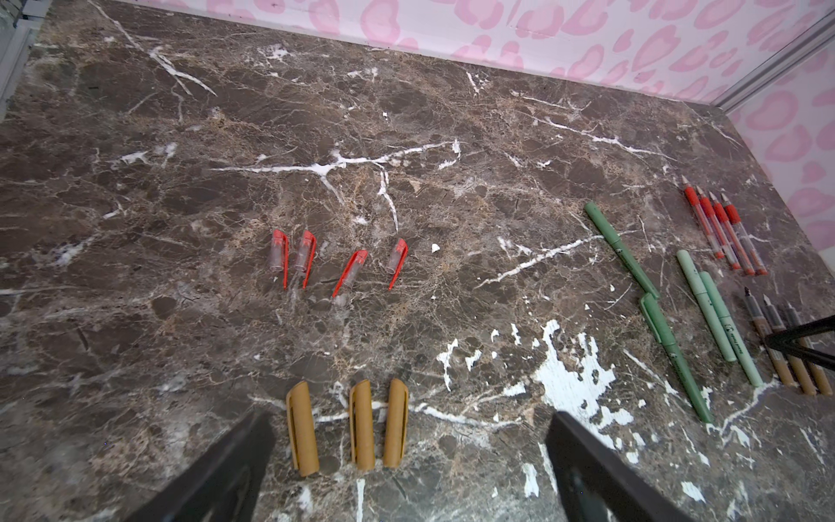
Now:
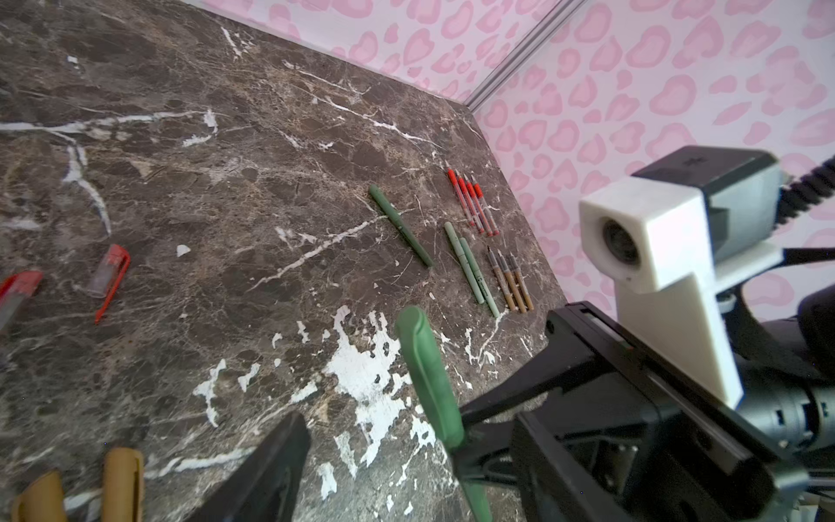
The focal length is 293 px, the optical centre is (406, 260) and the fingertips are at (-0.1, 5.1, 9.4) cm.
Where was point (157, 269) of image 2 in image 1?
[420, 259]
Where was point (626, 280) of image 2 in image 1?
out of view
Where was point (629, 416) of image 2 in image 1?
out of view
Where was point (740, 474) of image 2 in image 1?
out of view
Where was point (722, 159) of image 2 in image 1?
out of view
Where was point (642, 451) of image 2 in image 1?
out of view
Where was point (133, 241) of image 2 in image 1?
[408, 237]
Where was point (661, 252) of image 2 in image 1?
out of view
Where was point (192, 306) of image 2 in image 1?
[438, 292]
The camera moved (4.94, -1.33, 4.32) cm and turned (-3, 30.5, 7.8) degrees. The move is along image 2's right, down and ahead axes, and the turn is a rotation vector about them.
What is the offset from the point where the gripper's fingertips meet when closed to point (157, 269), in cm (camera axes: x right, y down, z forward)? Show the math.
Same point in image 1: (420, 259)
Lens distortion: small
Corrected for the turn = (420, 259) rotated by (3, -30.5, -7.8) degrees = (251, 252)
Disparity in x = 251 - 157 = 94 px
Pixels from centre = 251 - 406 = -155 px
Depth = (focal length * move right - pixels from centre * move ahead) / disparity = (293 * 4.94 - (-155) * 4.32) / 94 = (1447.42 - (-669.6)) / 94 = 2117.02 / 94 = 22.5 cm
Right of the camera = (x - centre x) * depth / focal length = (157 - 406) * 22.5 / 293 = -19.1 cm
Down from the camera = (y - centre y) * depth / focal length = (269 - 260) * 22.5 / 293 = 0.7 cm
Offset = (right, down, depth) - fingertips = (-19.1, 0.7, 22.5) - (-0.1, 5.1, 9.4) = (-19.0, -4.4, 13.1) cm
Between the fingers? no
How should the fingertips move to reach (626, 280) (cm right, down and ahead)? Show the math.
Same point in image 1: out of view, so can't triangulate
Depth by eye: about 11.0 cm
Right of the camera = (x - centre x) * depth / focal length = (626 - 406) * 11.0 / 293 = 8.3 cm
Down from the camera = (y - centre y) * depth / focal length = (280 - 260) * 11.0 / 293 = 0.8 cm
Offset = (right, down, depth) - fingertips = (8.3, 0.8, 11.0) - (-0.1, 5.1, 9.4) = (8.4, -4.3, 1.6) cm
Between the fingers? no
